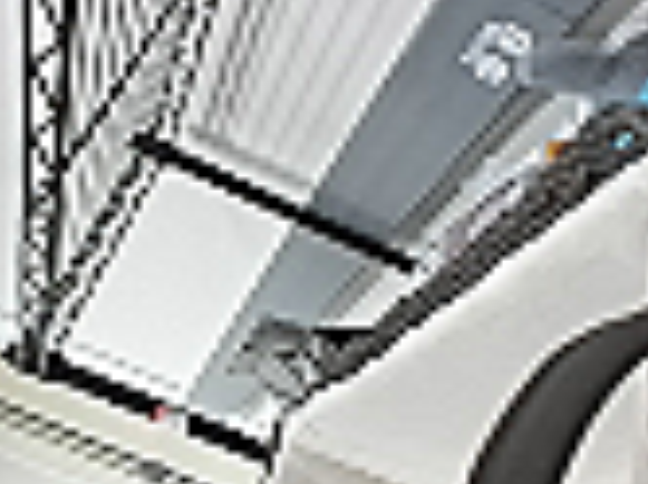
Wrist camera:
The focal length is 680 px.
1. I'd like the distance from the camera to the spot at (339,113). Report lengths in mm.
I'd estimate 833 millimeters.
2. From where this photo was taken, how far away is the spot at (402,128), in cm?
77.6 centimeters from the camera.
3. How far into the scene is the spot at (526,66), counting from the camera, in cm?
Roughly 58.1 centimeters from the viewpoint.
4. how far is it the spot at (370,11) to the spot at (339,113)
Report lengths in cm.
15.4 centimeters
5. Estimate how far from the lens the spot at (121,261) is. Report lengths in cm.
Roughly 124.1 centimeters from the viewpoint.
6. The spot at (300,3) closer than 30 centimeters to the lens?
nope
